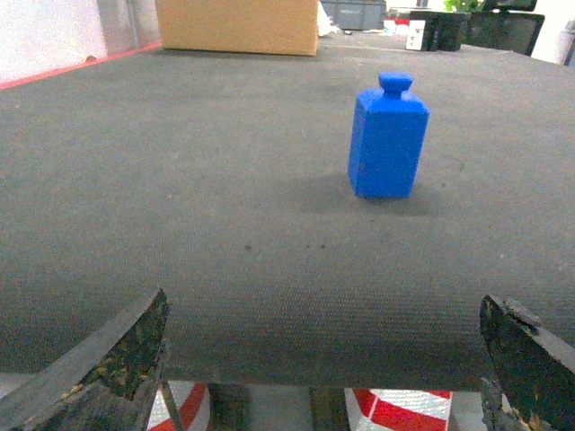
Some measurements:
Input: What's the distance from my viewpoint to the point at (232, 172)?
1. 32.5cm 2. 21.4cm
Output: 1. 32.5cm
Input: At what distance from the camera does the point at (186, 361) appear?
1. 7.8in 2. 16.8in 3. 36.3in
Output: 1. 7.8in
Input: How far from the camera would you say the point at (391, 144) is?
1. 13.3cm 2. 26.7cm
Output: 2. 26.7cm
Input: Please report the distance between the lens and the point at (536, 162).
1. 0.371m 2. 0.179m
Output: 1. 0.371m
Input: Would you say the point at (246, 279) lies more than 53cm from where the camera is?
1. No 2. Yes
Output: 1. No
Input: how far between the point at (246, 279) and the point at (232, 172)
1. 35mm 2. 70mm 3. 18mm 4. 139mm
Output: 4. 139mm
